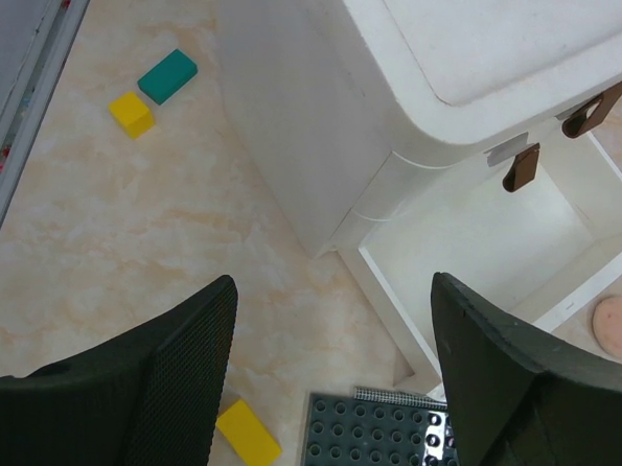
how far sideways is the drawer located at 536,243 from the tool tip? right by 7.7 inches
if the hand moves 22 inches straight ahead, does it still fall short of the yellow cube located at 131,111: nope
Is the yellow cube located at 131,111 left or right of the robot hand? left
